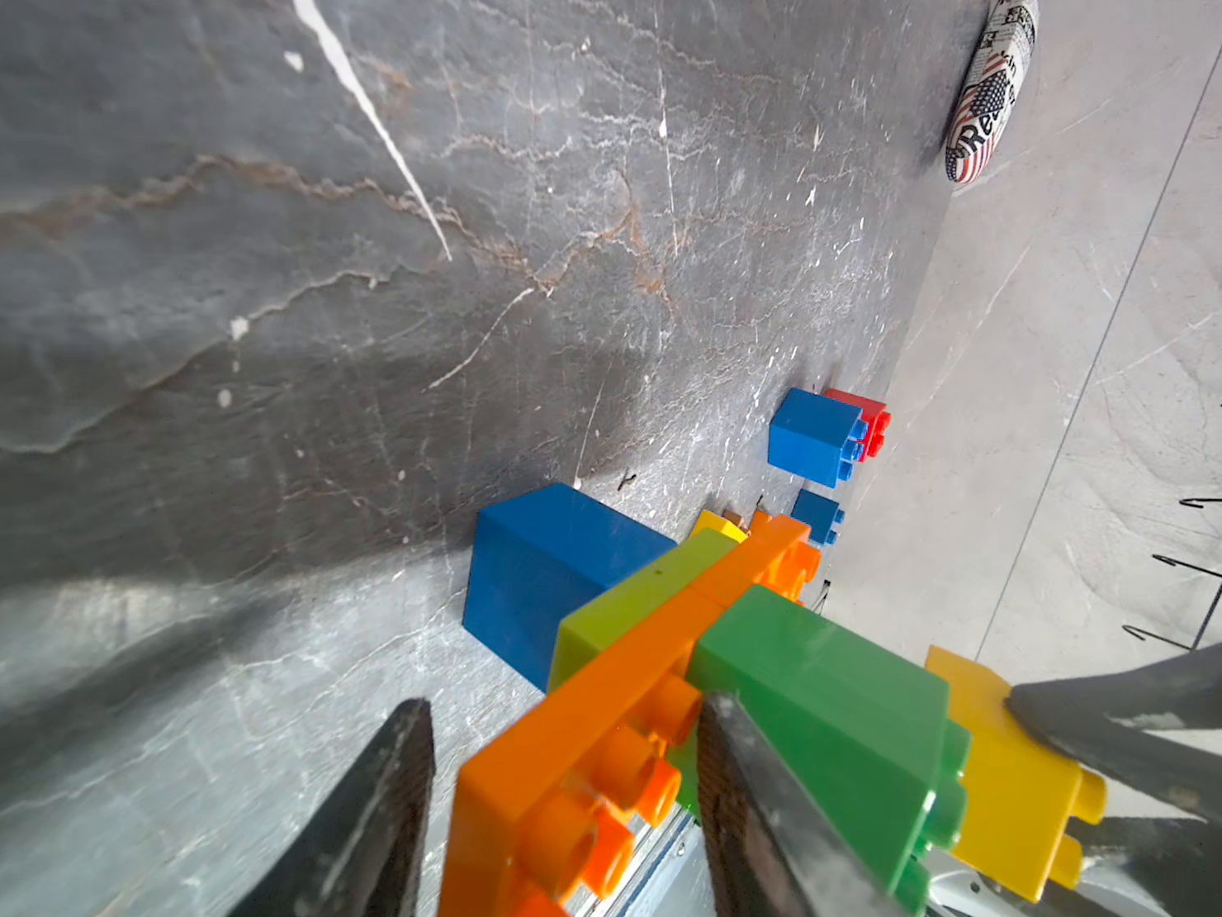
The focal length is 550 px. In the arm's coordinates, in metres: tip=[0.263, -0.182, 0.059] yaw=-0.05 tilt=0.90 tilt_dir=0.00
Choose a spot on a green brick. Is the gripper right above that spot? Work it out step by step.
Green brick: pixel (844, 705)
Spot straight below the gripper: (400, 611)
Error right in the picture ≈ 0.026 m
Error up in the picture ≈ 0.009 m, after correcting for the viewing angle (in raw pixels, the point is below the landing spot)
Picture right, in the arm's axes = (cos(yaw), sin(yaw)) = (cos(-0.05), sin(-0.05)) = (0.999, -0.050)
Picture up, in the arm's axes = (-sin(yaw), cos(yaw)) = (0.050, 0.999)
Move = error right * picture right + error up * picture up = 0.026 * (0.999, -0.050) + 0.009 * (0.050, 0.999) = (0.026, 0.008) m
Target = tip + move = (0.263, -0.182) + (0.026, 0.008) = (0.289, -0.174) m
Distance to move = sqrt(0.026^2 + 0.008^2) = 0.027 m
Lined up (within 0.02 m)? 0.027 >= 0.02, so no
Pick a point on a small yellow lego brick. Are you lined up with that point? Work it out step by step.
Small yellow lego brick: pixel (1025, 785)
Spot straight below the gripper: (400, 611)
Error right in the picture ≈ 0.070 m
Error up in the picture ≈ -0.030 m
Picture right, in the arm's axes = (cos(yaw), sin(yaw)) = (cos(-0.05), sin(-0.05)) = (0.999, -0.050)
Picture up, in the arm's axes = (-sin(yaw), cos(yaw)) = (0.050, 0.999)
Move = error right * picture right + error up * picture up = 0.070 * (0.999, -0.050) + (-0.030) * (0.050, 0.999) = (0.068, -0.033) m
Target = tip + move = (0.263, -0.182) + (0.068, -0.033) = (0.331, -0.215) m
Distance to move = sqrt(0.068^2 + (-0.033)^2) = 0.076 m
Lined up (within 0.02 m)? 0.076 >= 0.02, so no
